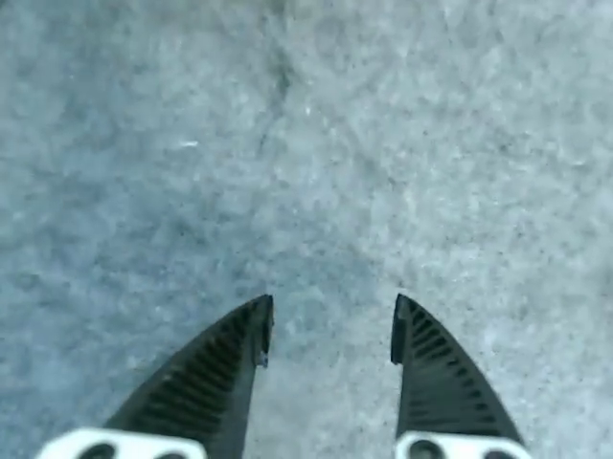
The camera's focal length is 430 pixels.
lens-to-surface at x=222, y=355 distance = 100 millimeters
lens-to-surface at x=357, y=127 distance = 140 millimeters
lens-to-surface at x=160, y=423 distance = 81 millimeters
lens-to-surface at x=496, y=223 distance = 144 millimeters
